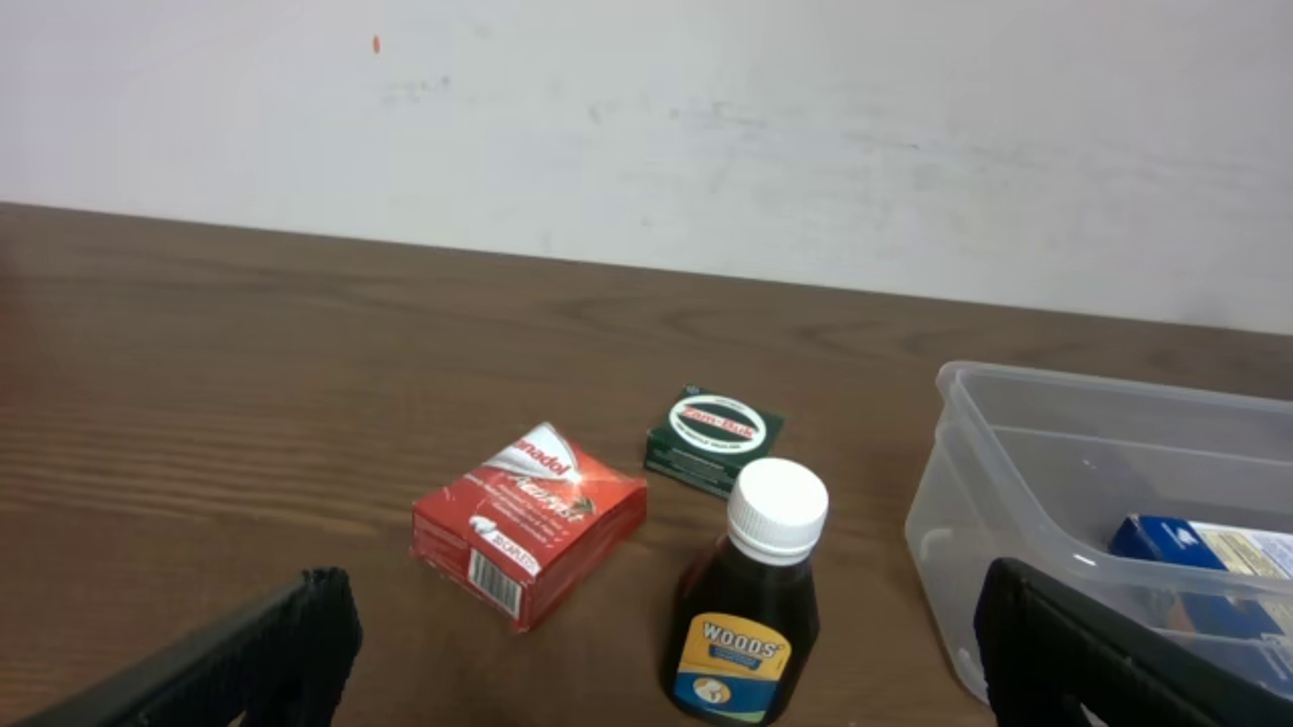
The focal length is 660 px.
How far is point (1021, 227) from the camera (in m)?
0.597
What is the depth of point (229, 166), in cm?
57.2
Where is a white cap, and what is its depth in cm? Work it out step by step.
Pixel: (778, 501)
Endpoints: (762, 562), (790, 461)
Span in pixels = sqrt((790 - 762)**2 + (562 - 461)**2) = 105 px
Actual span ~ 3.4 cm
Depth = focal length * actual span / span in pixels = 660 * 3.4 / 105 = 21.4 cm
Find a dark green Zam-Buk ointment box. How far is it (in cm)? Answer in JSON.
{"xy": [716, 435], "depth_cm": 37.0}
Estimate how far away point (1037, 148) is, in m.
0.560
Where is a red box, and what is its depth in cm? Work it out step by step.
Pixel: (518, 528)
Endpoints: (459, 582), (586, 454)
Span in pixels = sqrt((586 - 459)**2 + (582 - 454)**2) = 180 px
Actual span ~ 8.1 cm
Depth = focal length * actual span / span in pixels = 660 * 8.1 / 180 = 29.7 cm
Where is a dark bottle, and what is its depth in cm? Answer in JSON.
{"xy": [742, 629], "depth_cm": 22.1}
